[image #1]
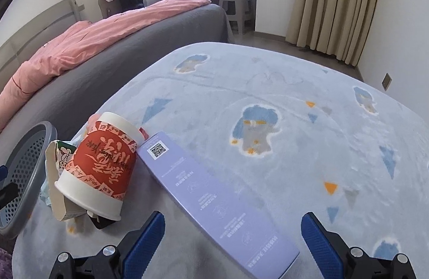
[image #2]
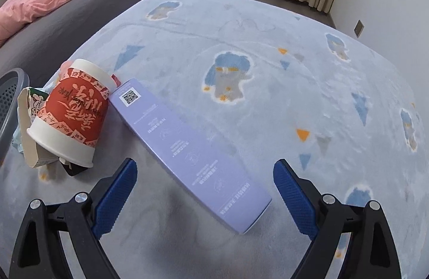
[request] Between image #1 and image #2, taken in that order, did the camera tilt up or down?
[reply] down
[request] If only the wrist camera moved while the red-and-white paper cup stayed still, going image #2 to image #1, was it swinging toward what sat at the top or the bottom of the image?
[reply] the top
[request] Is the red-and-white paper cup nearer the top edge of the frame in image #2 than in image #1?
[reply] yes
